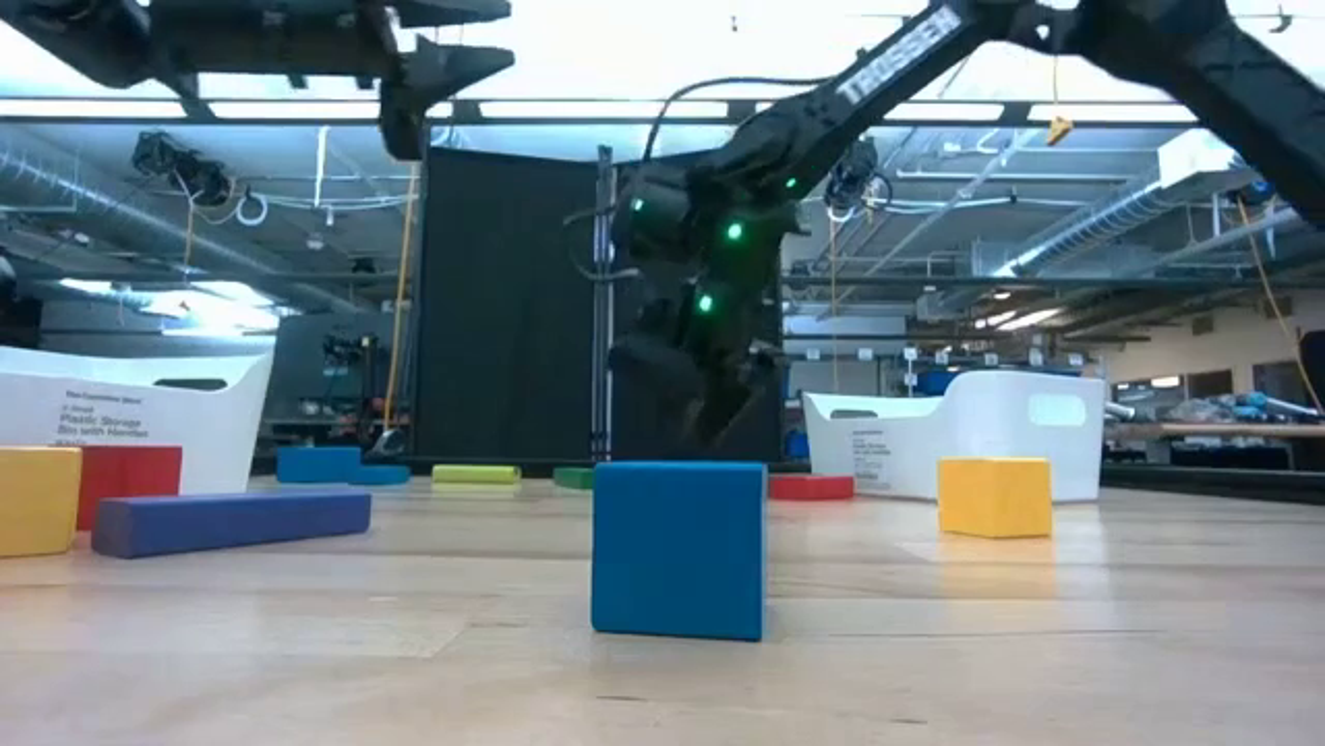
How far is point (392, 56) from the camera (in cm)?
46.3
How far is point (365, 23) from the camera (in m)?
0.44
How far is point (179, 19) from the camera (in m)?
0.40
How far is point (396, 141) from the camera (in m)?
0.49
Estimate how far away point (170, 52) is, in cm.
40.6
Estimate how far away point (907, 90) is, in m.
0.50
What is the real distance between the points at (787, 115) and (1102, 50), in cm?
21.6
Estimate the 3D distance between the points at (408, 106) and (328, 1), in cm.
8.0
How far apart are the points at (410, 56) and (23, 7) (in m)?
0.21
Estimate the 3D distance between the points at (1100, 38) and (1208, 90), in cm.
7.6
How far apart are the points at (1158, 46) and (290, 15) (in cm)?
53.8
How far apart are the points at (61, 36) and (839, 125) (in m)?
0.48
